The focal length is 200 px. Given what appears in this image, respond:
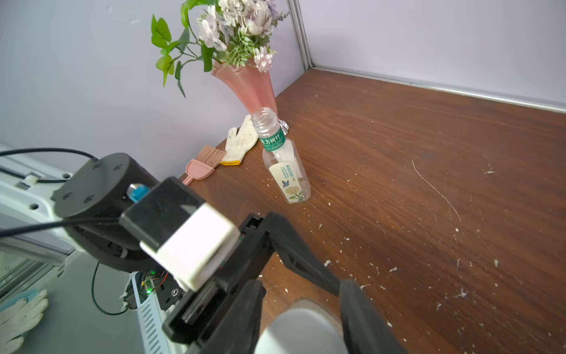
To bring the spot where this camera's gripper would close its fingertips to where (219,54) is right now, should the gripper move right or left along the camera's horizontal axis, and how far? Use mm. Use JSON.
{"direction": "left", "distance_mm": 143}

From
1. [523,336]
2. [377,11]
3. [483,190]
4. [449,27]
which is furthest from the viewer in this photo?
[377,11]

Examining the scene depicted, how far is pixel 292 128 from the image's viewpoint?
624 mm

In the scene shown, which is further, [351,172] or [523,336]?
[351,172]

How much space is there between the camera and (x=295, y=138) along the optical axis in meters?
0.588

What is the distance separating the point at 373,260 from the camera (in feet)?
1.101

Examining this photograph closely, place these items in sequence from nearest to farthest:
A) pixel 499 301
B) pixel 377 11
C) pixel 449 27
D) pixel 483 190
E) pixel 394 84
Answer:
pixel 499 301 → pixel 483 190 → pixel 449 27 → pixel 377 11 → pixel 394 84

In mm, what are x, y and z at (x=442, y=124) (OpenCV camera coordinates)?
(351, -117, 465)

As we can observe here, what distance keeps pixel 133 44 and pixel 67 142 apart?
0.882ft

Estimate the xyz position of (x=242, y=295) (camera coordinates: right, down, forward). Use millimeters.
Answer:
(-20, 43, 78)

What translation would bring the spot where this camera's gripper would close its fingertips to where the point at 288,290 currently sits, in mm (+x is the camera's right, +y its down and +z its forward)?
(-9, 132, 251)

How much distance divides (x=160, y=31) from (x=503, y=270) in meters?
0.659

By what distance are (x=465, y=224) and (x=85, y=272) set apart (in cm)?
85.9

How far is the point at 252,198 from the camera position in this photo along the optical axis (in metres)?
0.495

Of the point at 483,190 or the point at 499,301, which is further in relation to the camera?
the point at 483,190

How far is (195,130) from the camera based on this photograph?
641 millimetres

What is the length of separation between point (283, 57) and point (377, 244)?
0.682 metres

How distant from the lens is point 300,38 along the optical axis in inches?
29.20

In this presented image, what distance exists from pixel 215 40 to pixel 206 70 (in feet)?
0.248

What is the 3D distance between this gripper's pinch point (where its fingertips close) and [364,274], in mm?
277

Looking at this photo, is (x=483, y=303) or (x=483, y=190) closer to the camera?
(x=483, y=303)

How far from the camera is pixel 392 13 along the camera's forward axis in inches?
19.82

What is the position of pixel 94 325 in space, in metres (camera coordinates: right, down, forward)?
(-0.418, 0.287, 0.416)

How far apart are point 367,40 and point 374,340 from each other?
71.1cm

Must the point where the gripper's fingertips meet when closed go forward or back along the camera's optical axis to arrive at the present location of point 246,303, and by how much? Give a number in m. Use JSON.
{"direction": "back", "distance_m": 0.021}

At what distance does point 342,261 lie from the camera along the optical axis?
1.144 feet

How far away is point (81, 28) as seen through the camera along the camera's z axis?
0.418m
